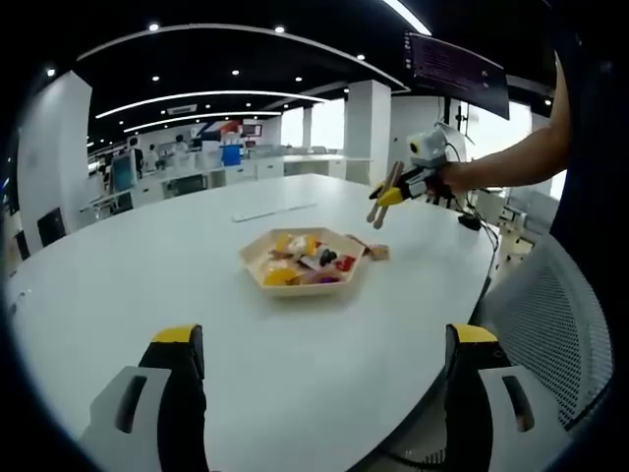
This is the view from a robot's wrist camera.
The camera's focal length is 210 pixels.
For this image, determine the depth of the spot at pixel 255,78. I need it in cm.
Answer:
354 cm
What's the distance to the spot at pixel 353,98 from the camera position? I need it in cm.
Answer:
379 cm
Depth reading at the spot at pixel 454,103? I need it in cm.
Answer:
289 cm
